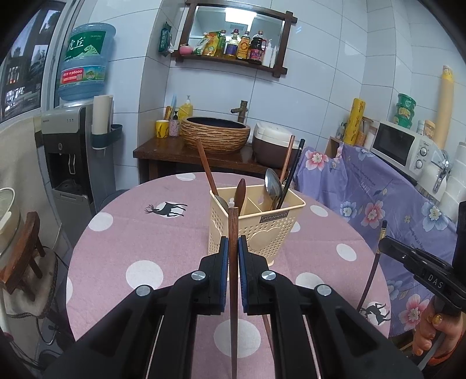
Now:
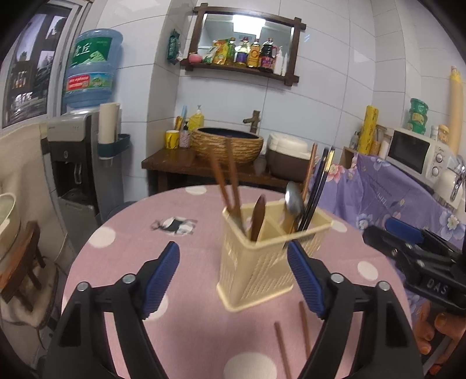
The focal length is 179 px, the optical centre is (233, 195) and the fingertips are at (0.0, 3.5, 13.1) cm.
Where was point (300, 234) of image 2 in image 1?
[274, 211]
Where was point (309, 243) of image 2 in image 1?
[283, 220]
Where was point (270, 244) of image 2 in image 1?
[247, 217]
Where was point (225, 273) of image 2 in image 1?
[212, 247]
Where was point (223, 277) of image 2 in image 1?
[211, 251]
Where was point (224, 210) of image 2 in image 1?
[210, 191]
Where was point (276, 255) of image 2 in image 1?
[254, 229]
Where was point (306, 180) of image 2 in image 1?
[284, 166]
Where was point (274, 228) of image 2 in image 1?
[255, 206]
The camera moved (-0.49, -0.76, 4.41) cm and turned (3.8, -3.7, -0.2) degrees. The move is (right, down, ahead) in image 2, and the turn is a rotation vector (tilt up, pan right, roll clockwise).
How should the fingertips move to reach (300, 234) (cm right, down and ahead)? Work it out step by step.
Same point in image 1: (274, 211)
Lens distortion: too large to triangulate
Estimated depth ≈ 19.0 cm
Right of the camera ≈ 7.6 cm
Down from the camera ≈ 4.4 cm
From the fingertips = (right, down, depth) - fingertips = (7.6, 4.4, 19.0) - (0.0, 3.5, 13.1) = (7.6, 0.9, 5.9) cm
Between the fingers? no
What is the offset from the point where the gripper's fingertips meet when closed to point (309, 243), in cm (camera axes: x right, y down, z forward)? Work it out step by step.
Same point in image 1: (283, 220)
Lens distortion: too large to triangulate
Estimated depth ≈ 21.2 cm
Right of the camera ≈ 9.8 cm
Down from the camera ≈ 6.2 cm
From the fingertips = (right, down, depth) - fingertips = (9.8, 6.2, 21.2) - (0.0, 3.5, 13.1) = (9.8, 2.7, 8.1) cm
Between the fingers? no
